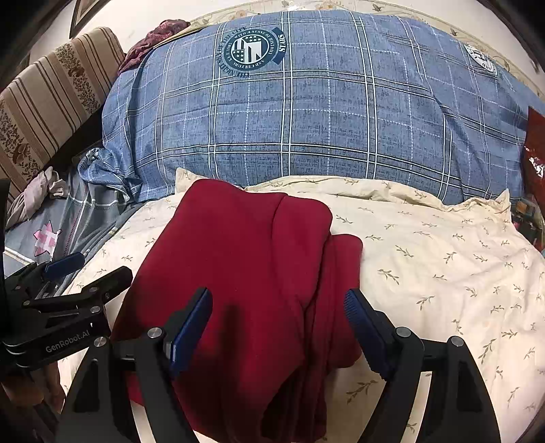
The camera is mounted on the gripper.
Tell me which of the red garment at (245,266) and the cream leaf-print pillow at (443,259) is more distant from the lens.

the cream leaf-print pillow

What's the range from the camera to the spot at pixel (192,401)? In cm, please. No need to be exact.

8 centimeters

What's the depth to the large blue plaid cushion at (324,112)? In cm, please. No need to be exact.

32 centimeters

